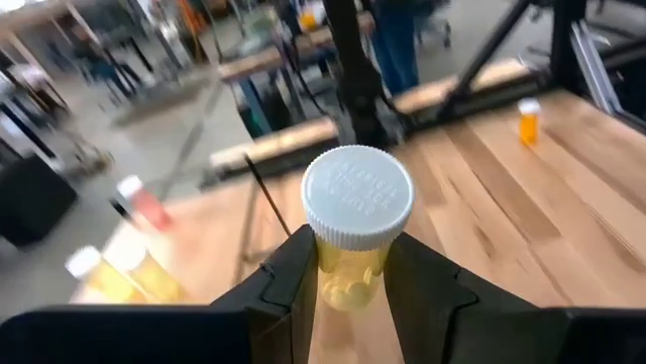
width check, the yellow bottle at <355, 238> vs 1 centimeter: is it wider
yes

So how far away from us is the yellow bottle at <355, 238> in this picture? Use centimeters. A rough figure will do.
7 centimeters

